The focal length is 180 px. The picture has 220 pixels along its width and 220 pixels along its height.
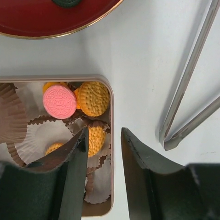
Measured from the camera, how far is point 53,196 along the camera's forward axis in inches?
2.25

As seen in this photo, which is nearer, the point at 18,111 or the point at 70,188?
the point at 70,188

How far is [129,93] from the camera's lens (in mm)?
256

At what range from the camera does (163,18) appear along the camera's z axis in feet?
0.766

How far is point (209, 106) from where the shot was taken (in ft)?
0.849

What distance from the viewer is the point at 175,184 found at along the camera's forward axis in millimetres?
42

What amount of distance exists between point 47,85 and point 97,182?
0.501ft

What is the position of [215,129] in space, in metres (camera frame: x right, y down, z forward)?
(0.159, 0.030, 0.274)

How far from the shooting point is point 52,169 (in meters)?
0.066

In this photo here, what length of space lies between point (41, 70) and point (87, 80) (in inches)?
3.13

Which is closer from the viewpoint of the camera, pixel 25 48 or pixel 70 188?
pixel 70 188

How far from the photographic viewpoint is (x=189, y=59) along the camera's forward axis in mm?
247

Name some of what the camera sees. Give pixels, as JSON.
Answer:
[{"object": "open tin", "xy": [111, 119]}]

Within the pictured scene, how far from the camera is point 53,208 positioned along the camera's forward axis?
61 mm

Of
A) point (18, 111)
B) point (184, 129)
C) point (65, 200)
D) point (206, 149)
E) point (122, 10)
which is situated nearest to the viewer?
point (65, 200)

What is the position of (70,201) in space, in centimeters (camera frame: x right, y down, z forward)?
(-1.7, 3.8, 7.4)

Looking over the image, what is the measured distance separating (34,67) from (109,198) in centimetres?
21.2
